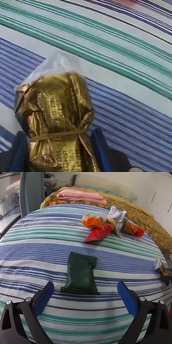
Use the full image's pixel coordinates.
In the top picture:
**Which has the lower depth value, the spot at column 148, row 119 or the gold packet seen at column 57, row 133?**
The gold packet seen at column 57, row 133.

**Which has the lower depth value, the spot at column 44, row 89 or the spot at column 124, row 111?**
The spot at column 44, row 89.

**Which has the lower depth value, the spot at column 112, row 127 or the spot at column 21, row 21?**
The spot at column 112, row 127.

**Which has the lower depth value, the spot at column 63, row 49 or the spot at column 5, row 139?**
The spot at column 5, row 139.

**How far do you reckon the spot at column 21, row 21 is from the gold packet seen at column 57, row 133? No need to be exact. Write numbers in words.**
Thirteen centimetres.

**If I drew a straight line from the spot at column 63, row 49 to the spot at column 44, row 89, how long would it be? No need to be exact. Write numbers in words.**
Seven centimetres.

